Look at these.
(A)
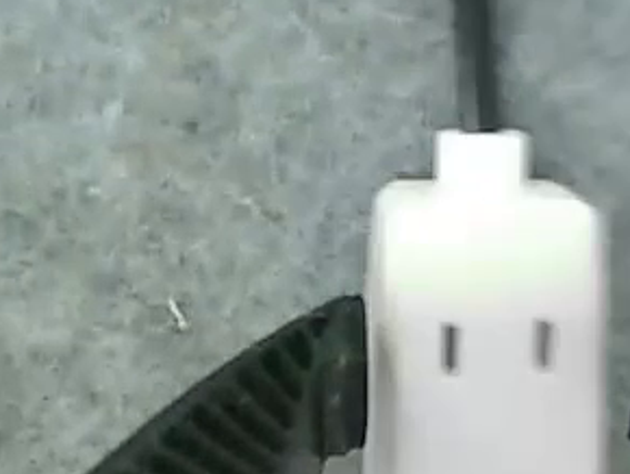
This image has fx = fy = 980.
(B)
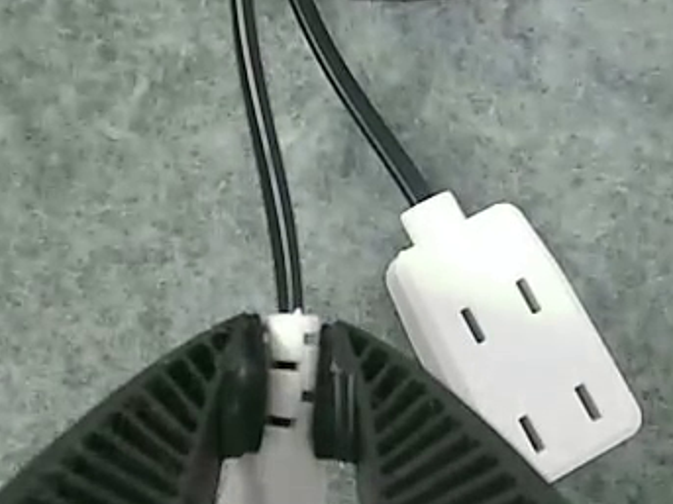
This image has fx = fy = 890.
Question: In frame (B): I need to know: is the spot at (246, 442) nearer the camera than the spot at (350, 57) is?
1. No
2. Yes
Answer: 2

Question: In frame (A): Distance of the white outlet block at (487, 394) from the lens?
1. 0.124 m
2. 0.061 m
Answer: 1

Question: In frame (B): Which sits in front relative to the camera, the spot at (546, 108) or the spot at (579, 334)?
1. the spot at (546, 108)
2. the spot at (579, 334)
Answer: 2

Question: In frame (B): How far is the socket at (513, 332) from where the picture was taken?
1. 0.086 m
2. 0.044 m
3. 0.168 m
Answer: 3

